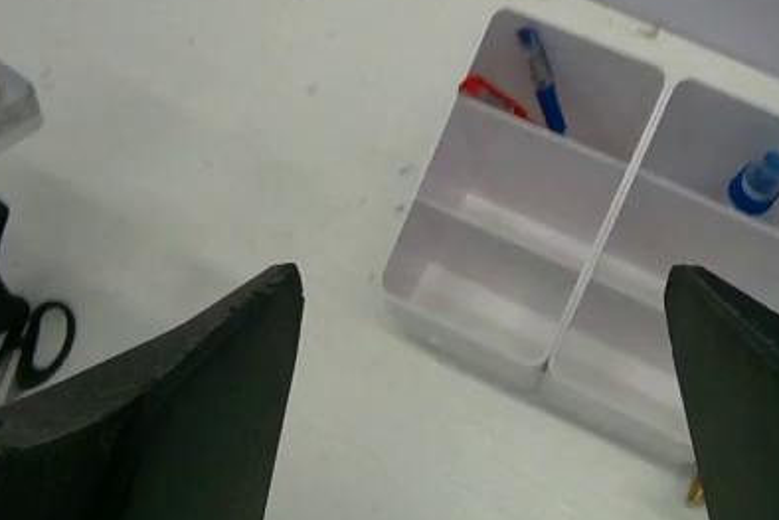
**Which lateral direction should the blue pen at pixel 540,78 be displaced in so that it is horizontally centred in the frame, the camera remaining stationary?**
left

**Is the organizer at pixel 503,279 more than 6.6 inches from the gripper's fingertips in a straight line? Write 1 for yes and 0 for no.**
1

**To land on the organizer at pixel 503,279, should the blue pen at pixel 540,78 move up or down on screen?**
down

